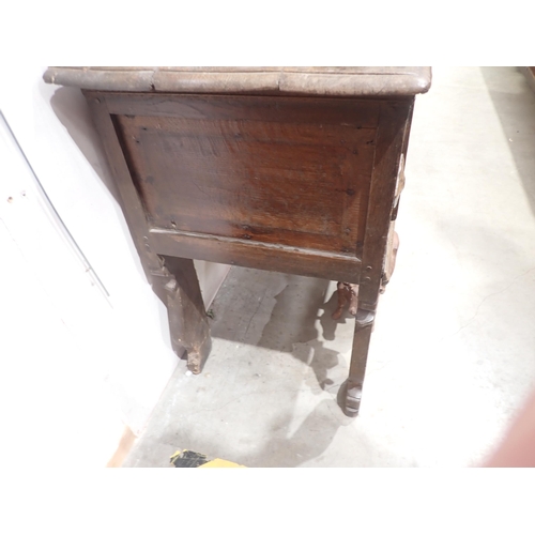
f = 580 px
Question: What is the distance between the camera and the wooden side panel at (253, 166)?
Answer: 37.2 inches.

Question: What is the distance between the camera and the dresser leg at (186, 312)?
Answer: 50.0 inches.

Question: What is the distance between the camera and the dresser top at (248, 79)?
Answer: 32.1 inches.

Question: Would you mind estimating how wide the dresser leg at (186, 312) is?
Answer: 3.0 inches.

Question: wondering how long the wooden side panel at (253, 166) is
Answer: 16.1 inches.

